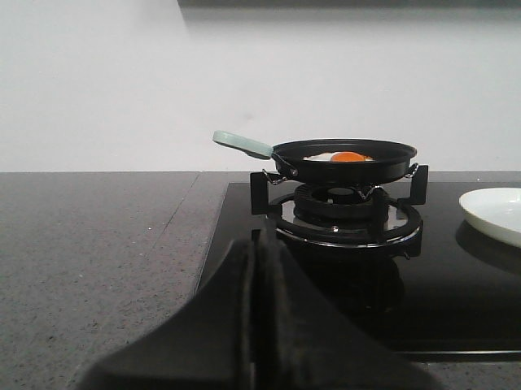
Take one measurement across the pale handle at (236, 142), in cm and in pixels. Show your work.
Real size ~ 6.3 cm
Edges: (213, 135), (272, 155)
Apparent size = sqrt((272 - 213)**2 + (155 - 135)**2) = 62 px
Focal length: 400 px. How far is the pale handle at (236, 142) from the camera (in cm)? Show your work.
Depth = focal length * real size / apparent size = 400 * 6.3 / 62 = 40.6 cm
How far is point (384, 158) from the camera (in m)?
0.48
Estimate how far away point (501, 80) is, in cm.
70.6
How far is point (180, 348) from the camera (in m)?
0.06
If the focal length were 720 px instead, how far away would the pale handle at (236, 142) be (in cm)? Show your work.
Depth = focal length * real size / apparent size = 720 * 6.3 / 62 = 73.2 cm
